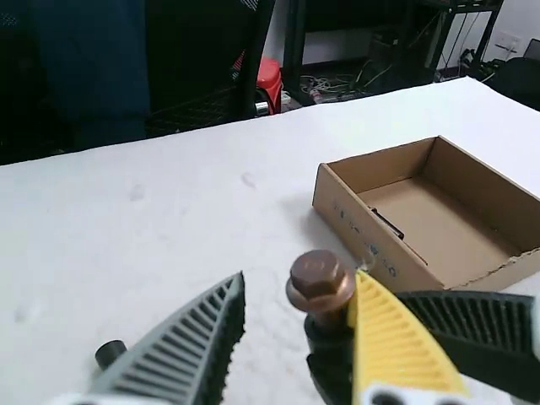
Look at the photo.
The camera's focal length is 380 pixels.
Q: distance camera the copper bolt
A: approx. 10.5 cm
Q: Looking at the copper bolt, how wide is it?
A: approx. 1.8 cm
